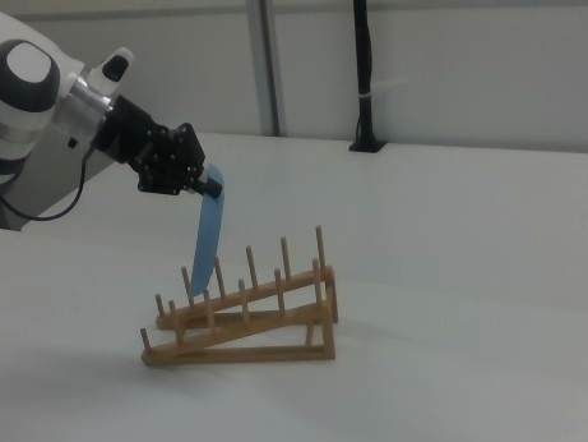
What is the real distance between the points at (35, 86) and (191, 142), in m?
0.218
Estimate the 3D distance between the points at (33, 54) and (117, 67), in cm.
11.0
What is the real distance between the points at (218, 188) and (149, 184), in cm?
9.4
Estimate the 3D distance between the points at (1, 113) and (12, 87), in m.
0.030
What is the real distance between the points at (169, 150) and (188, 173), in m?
0.041
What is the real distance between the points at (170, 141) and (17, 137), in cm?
20.0
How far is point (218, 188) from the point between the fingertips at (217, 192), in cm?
0.8
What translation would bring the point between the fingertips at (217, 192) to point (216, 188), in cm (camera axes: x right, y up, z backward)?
-0.1, 0.3, 1.5
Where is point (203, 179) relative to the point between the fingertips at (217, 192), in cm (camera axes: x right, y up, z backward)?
-1.8, 1.4, 2.3
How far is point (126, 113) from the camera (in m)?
0.973
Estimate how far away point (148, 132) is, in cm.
98.6
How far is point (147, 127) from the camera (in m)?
0.982
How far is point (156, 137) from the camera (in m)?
0.988
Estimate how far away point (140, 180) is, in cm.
105.8
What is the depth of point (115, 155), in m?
0.991
